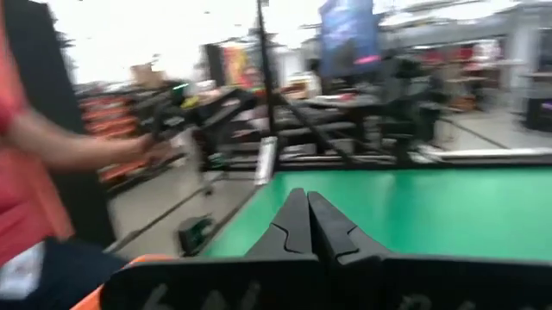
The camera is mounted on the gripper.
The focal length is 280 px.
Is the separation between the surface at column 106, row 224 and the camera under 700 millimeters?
No

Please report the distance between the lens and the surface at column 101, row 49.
About 2575 millimeters

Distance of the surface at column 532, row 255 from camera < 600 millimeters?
Yes

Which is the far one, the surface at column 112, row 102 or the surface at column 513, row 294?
The surface at column 112, row 102

